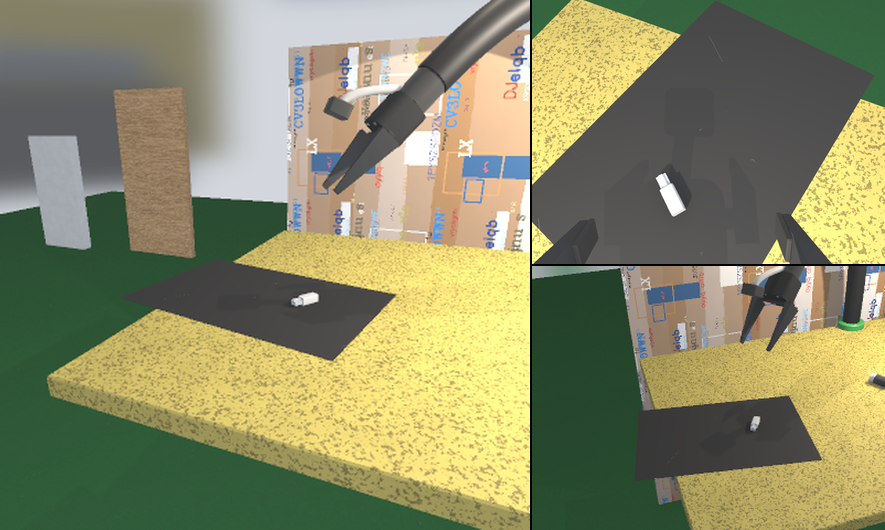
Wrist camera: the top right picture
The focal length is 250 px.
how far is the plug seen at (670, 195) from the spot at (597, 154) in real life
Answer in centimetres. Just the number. 11.0
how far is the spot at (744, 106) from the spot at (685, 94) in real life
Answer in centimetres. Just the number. 8.0
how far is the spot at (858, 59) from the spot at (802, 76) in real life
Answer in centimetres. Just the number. 105.6
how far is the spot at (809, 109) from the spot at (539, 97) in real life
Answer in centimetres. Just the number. 35.9
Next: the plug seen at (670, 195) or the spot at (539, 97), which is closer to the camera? plug seen at (670, 195)
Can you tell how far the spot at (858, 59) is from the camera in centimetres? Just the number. 118.3
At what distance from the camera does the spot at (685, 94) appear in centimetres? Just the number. 33.6
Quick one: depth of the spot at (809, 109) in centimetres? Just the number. 31.7
